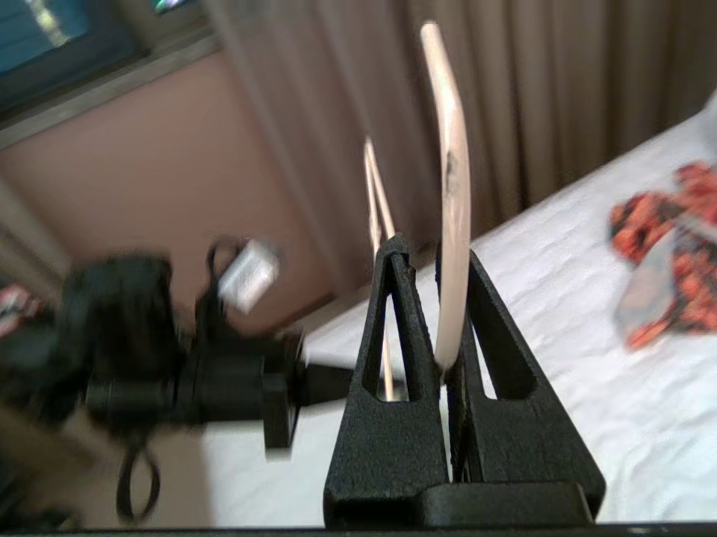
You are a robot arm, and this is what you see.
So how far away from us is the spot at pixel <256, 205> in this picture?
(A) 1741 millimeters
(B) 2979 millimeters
(A)
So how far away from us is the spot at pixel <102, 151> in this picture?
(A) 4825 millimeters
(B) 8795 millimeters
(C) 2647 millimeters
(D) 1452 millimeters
(D)
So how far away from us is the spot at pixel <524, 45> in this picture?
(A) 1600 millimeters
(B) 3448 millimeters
(A)
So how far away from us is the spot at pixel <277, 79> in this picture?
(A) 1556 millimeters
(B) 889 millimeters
(A)
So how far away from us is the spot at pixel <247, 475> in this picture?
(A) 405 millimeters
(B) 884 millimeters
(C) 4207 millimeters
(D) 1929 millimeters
(B)
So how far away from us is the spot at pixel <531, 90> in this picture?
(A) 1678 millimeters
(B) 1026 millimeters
(A)
